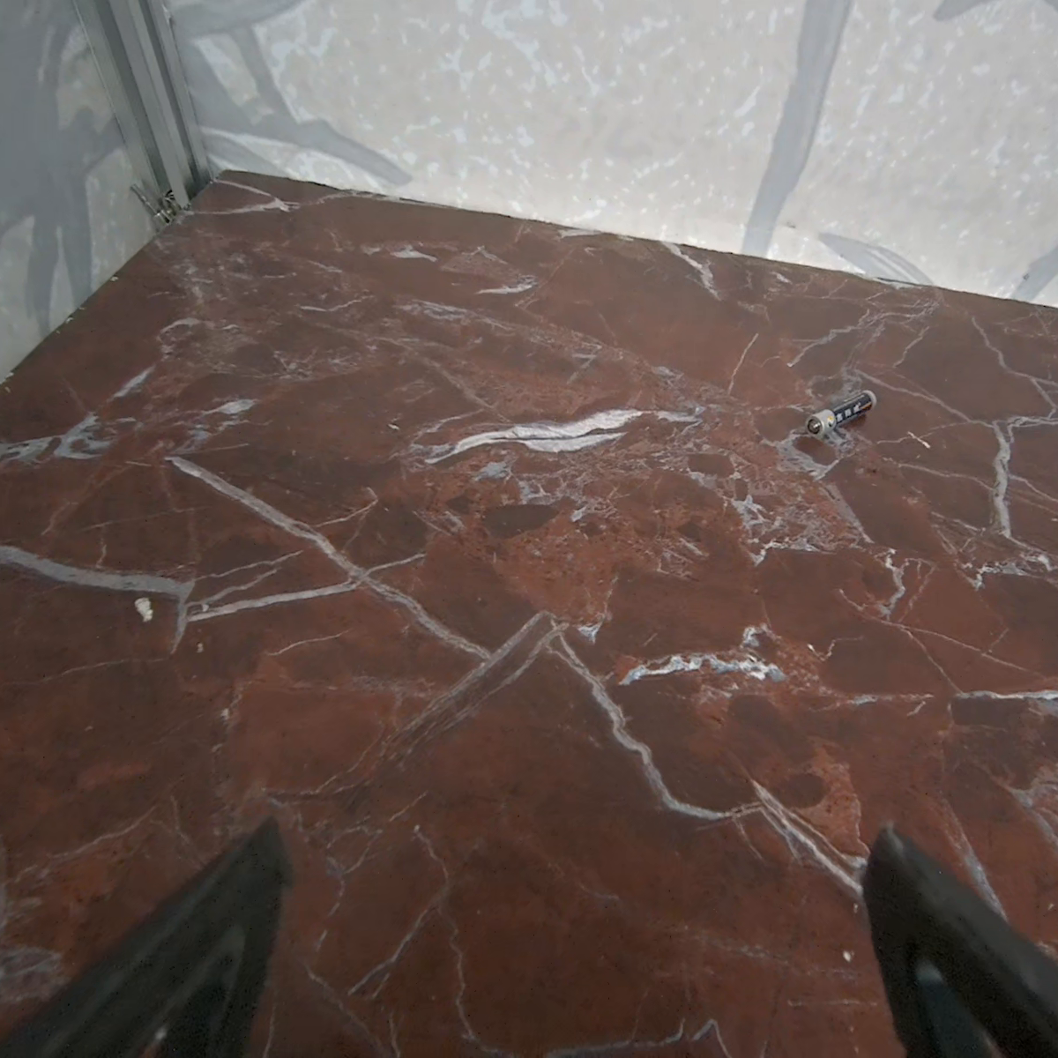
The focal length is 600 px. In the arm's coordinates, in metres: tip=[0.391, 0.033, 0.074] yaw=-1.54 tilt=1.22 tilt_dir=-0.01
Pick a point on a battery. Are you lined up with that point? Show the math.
Battery: pixel (842, 416)
Going straight down, the gripper lands at: (535, 955)
Offset right in the image ≈ 0.138 m
Offset up in the image ≈ 0.198 m
Image right, in the arm's axes = (cos(yaw), sin(yaw)) = (cos(-1.54), sin(-1.54)) = (0.031, -1.000)
Image up, in the arm's axes = (-sin(yaw), cos(yaw)) = (1.000, 0.031)
Move = offset right × image right + offset up × image up = 0.138 × (0.031, -1.000) + 0.198 × (1.000, 0.031) = (0.202, -0.132) m
Target = tip + move = (0.391, 0.033) + (0.202, -0.132) = (0.593, -0.099) m
Distance to move = √(0.202² + (-0.132)²) = 0.241 m
Lined up (within 0.02 m)? 0.241 ≥ 0.02, so no
